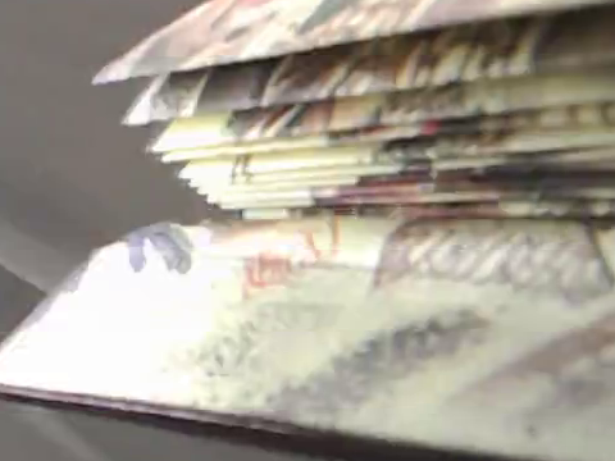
1. Give me the depth of the spot at pixel x=3, y=201.
about 105.3cm
2. distance camera the spot at pixel x=64, y=186
about 108.8cm
3. Quick one: depth of the spot at pixel x=118, y=158?
about 111.4cm
